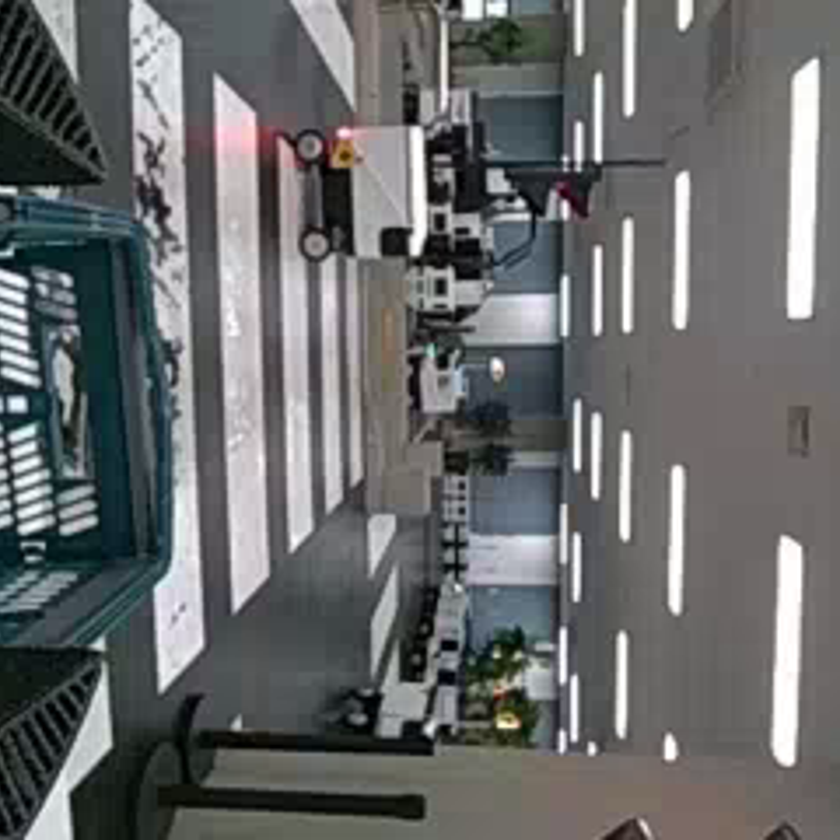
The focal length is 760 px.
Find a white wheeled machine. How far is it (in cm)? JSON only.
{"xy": [362, 162], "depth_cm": 424.7}
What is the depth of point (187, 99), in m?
2.763
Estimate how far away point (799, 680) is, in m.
3.894
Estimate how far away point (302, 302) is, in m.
4.502
